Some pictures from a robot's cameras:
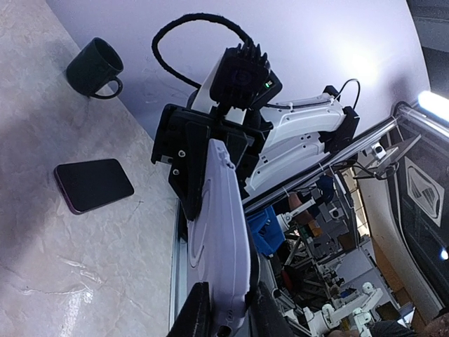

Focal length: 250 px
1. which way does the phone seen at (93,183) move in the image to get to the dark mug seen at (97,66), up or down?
up
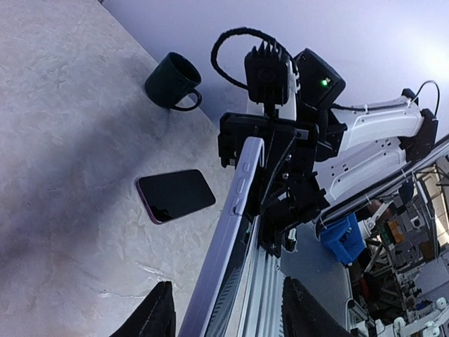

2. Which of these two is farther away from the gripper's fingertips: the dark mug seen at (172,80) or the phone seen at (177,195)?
the dark mug
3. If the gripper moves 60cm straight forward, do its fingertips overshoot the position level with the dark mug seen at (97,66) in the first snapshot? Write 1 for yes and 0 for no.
1
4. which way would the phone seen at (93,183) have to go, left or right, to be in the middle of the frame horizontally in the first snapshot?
right
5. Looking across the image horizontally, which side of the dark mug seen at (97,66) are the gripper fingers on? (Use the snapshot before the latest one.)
right
